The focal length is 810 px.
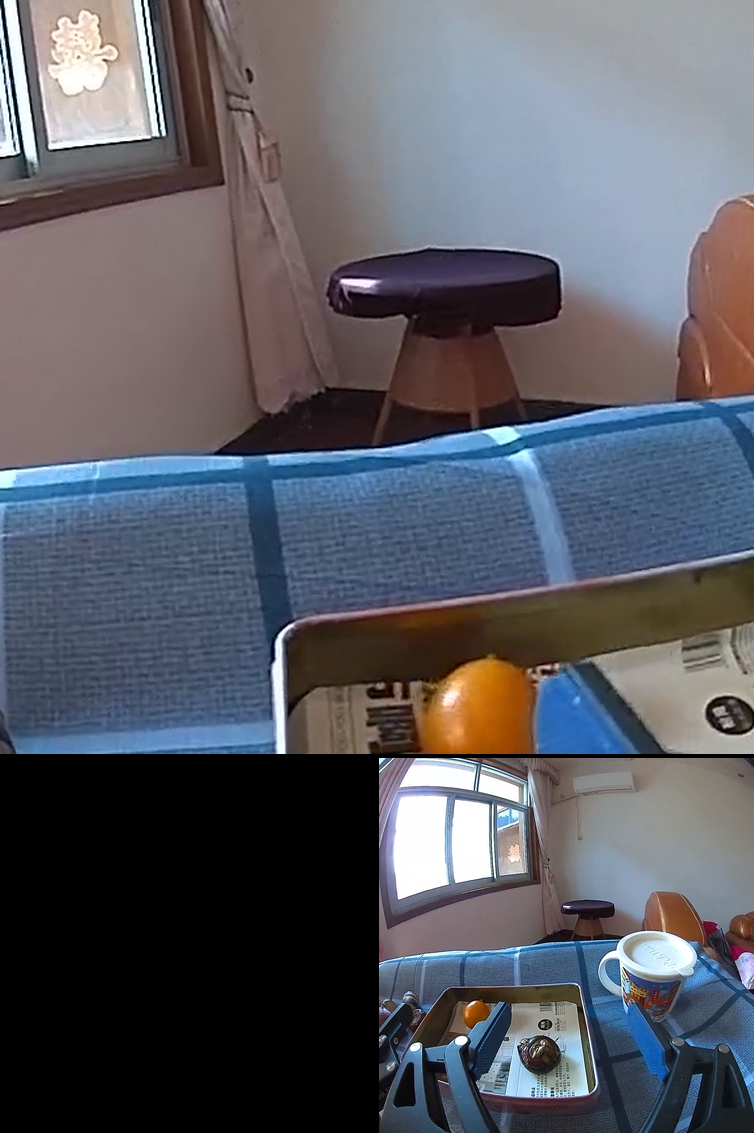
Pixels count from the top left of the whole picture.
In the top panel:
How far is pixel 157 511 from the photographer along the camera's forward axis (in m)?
0.284

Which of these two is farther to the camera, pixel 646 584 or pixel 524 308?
pixel 524 308

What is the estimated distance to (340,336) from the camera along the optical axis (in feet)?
8.342

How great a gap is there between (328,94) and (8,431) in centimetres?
148.4

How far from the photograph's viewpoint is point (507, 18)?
7.197ft

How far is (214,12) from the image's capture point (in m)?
2.085

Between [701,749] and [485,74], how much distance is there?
229.2 centimetres

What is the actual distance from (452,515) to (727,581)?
10.6cm

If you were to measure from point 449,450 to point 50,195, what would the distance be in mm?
1511

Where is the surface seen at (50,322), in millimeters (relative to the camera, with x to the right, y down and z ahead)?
(-691, -125, 1605)

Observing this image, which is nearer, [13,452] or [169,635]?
[169,635]

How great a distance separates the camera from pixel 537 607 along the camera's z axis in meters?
0.242

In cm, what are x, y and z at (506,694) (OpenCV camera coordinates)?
(3.9, 8.7, 21.1)

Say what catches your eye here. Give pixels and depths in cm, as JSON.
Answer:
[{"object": "metal tin", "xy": [553, 603], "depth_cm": 24.4}]

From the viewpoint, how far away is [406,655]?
0.240 metres

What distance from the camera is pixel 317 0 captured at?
2.321 meters

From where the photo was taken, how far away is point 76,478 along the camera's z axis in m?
0.298

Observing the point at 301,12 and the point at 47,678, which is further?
the point at 301,12
